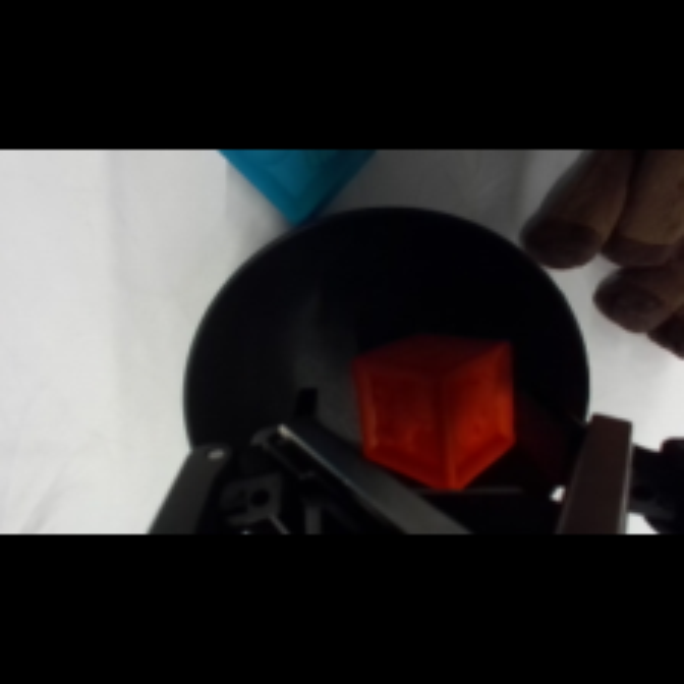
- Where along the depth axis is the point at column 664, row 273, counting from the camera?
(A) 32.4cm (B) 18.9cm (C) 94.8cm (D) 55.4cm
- (B)
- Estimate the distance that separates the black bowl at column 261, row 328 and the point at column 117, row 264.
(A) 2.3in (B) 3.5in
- (B)
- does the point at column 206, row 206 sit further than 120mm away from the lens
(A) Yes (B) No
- (A)
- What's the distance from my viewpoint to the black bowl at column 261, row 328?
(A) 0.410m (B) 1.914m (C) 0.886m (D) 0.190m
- (D)
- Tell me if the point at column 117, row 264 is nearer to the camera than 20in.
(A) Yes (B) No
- (A)
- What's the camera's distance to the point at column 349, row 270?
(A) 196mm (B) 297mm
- (A)
